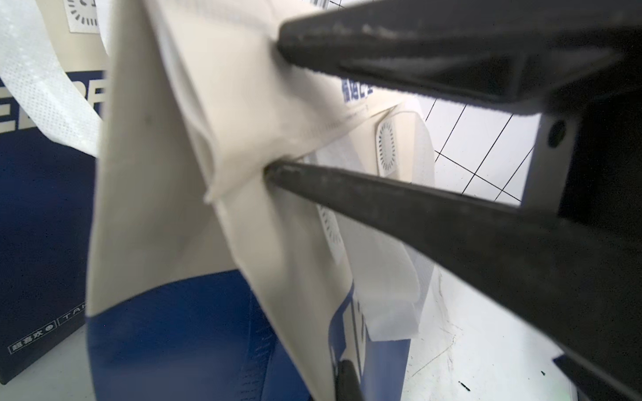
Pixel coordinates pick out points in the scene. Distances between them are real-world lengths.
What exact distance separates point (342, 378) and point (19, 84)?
0.568 ft

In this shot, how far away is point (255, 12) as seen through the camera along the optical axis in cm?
7.7

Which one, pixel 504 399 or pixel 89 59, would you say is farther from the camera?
pixel 504 399

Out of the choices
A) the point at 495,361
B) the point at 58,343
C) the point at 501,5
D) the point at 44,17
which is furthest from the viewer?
the point at 495,361

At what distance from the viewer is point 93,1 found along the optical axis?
0.160 metres

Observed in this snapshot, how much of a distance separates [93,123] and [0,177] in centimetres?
4.9

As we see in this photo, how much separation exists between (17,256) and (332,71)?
20.8cm

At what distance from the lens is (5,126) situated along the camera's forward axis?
145 mm

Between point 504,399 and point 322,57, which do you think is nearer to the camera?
point 322,57

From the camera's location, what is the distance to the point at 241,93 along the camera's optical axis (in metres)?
0.070

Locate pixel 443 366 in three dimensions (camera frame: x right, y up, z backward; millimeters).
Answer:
(136, -172, -325)

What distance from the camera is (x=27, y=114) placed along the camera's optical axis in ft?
0.492

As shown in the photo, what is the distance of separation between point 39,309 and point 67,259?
34 millimetres

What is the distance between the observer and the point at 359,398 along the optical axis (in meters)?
0.076

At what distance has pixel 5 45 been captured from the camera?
124 millimetres

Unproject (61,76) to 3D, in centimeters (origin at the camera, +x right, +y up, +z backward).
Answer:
(-12.1, 5.4, -14.2)

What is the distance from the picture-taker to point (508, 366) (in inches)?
13.96

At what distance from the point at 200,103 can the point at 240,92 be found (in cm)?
1.1

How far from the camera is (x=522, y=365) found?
36.4cm

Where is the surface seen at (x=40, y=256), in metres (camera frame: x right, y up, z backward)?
(-0.170, -0.032, -0.183)

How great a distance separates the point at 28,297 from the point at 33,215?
0.177ft

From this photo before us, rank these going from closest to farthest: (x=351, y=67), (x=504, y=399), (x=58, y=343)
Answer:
(x=351, y=67), (x=58, y=343), (x=504, y=399)

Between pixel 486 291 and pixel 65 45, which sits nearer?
pixel 486 291
